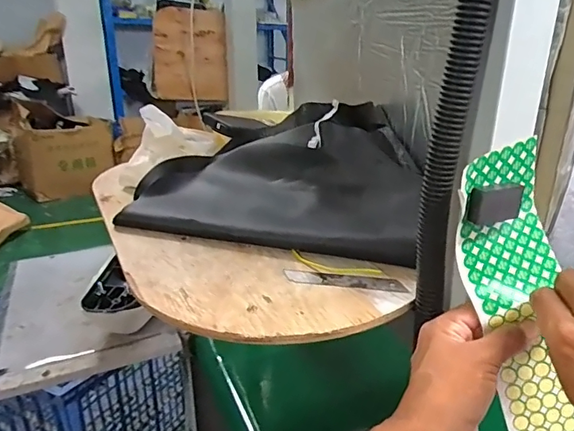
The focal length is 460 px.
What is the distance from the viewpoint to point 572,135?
34.3 centimetres

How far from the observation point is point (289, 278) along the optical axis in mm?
390

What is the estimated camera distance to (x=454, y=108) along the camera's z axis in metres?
0.298

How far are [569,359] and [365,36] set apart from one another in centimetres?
46.7

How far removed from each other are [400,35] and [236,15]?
31.3 centimetres

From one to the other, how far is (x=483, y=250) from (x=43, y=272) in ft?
3.675

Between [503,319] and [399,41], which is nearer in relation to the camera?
[503,319]

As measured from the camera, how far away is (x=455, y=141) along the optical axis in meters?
0.306

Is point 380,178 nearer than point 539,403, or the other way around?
point 539,403

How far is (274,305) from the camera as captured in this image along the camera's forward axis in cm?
35.6

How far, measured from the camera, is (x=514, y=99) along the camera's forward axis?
0.944 ft

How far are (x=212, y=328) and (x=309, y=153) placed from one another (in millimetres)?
259

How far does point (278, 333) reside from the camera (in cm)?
32.4

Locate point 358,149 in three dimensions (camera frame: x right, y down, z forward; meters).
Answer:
(0.078, -0.073, 0.499)

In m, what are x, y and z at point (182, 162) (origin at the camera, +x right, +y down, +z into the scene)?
(-0.129, -0.065, 0.584)

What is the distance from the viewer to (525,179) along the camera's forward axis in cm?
31.6

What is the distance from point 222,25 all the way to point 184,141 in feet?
0.907

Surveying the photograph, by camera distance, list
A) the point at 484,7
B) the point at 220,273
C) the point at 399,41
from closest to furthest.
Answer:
the point at 484,7 < the point at 220,273 < the point at 399,41

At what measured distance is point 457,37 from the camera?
283mm

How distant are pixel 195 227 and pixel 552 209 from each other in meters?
0.324

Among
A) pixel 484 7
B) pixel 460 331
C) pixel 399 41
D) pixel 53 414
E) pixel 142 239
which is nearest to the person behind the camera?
pixel 484 7

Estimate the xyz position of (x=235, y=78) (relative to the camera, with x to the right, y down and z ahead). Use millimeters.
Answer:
(-84, -227, 771)

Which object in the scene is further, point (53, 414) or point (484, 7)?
point (53, 414)
